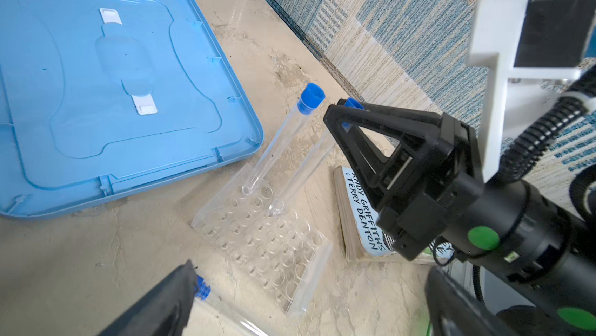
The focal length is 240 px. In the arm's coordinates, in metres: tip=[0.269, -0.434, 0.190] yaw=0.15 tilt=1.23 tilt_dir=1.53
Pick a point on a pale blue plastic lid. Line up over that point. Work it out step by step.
Pale blue plastic lid: pixel (81, 147)
Spot straight below the gripper: (214, 328)
Error right in the image ≈ -0.155 m
Error up in the image ≈ 0.124 m
Image right, in the arm's axes = (cos(yaw), sin(yaw)) = (cos(0.15), sin(0.15)) = (0.989, 0.149)
Image up, in the arm's axes = (-sin(yaw), cos(yaw)) = (-0.149, 0.989)
Move = error right × image right + error up × image up = -0.155 × (0.989, 0.149) + 0.124 × (-0.149, 0.989) = (-0.172, 0.100) m
New position = tip + move = (0.269, -0.434) + (-0.172, 0.100) = (0.097, -0.334) m
Distance to move = √((-0.172)² + 0.100²) = 0.199 m
Lined up before moving (within 0.02 m)? 0.199 ≥ 0.02, so no
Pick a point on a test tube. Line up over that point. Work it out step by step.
Test tube: pixel (313, 95)
Spot straight below the gripper: (214, 328)
Error right in the image ≈ 0.007 m
Error up in the image ≈ 0.118 m
Image right, in the arm's axes = (cos(yaw), sin(yaw)) = (cos(0.15), sin(0.15)) = (0.989, 0.149)
Image up, in the arm's axes = (-sin(yaw), cos(yaw)) = (-0.149, 0.989)
Move = error right × image right + error up × image up = 0.007 × (0.989, 0.149) + 0.118 × (-0.149, 0.989) = (-0.011, 0.118) m
New position = tip + move = (0.269, -0.434) + (-0.011, 0.118) = (0.258, -0.316) m
Distance to move = √((-0.011)² + 0.118²) = 0.119 m
Lined up before moving (within 0.02 m)? 0.119 ≥ 0.02, so no
